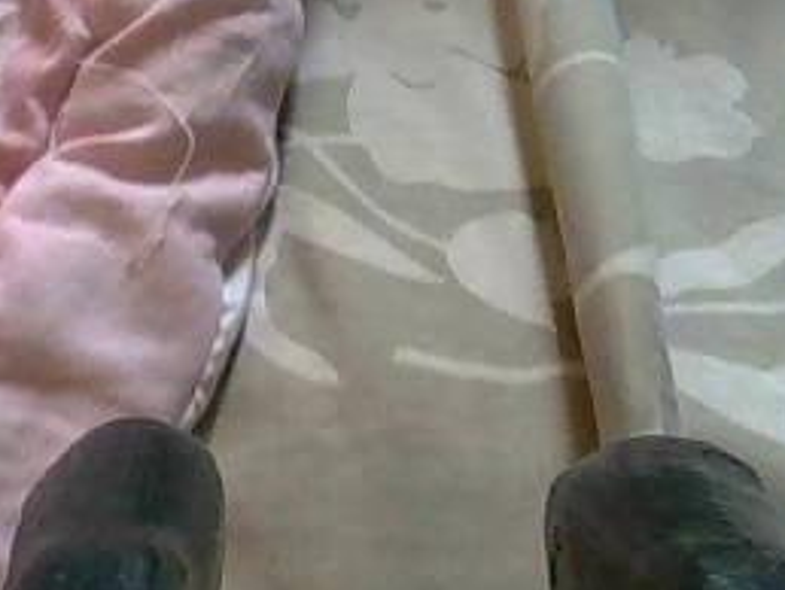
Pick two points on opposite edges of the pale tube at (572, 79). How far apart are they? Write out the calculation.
Actual size ≈ 2.0 cm
Opposite edges: (529, 87), (622, 72)
Size in the image = √((622 - 529)² + (87 - 72)²) = 94 px
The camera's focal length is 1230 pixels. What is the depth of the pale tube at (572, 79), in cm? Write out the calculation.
Distance from the camera = focal length × actual size / size in the image = 1230 × 2.0 / 94 = 26.2 cm
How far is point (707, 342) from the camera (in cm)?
25.7
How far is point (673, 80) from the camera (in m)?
0.295
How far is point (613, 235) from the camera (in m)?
0.248
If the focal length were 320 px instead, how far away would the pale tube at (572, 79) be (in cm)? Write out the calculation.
Distance from the camera = focal length × actual size / size in the image = 320 × 2.0 / 94 = 6.8 cm
